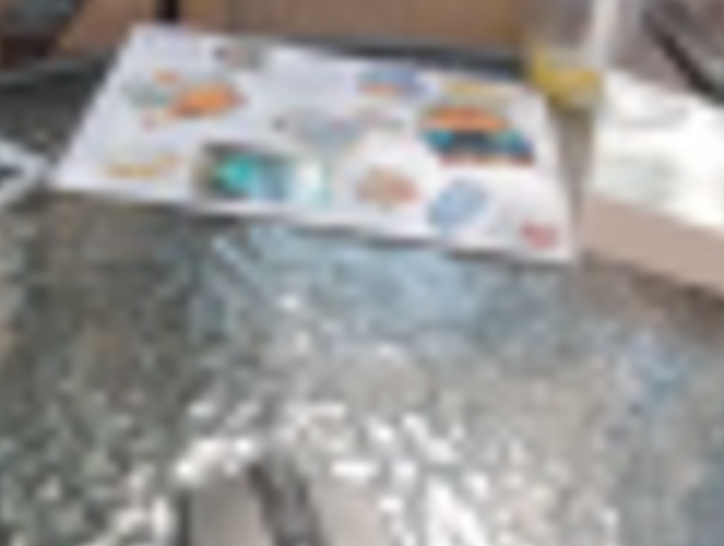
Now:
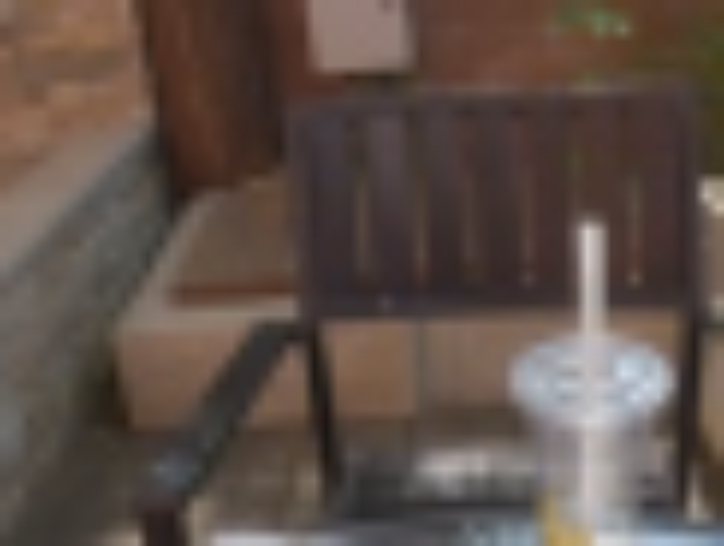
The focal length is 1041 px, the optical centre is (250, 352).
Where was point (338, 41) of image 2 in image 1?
out of view
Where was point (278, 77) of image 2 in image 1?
out of view
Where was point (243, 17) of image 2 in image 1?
out of view
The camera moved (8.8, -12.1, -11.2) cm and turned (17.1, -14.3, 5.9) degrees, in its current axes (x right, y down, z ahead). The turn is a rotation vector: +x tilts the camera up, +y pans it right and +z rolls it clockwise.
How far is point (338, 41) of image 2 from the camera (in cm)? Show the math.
Same point in image 1: out of view, so can't triangulate
Estimated depth ≈ 313.7 cm
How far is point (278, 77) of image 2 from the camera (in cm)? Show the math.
Same point in image 1: out of view, so can't triangulate
Estimated depth ≈ 334.0 cm
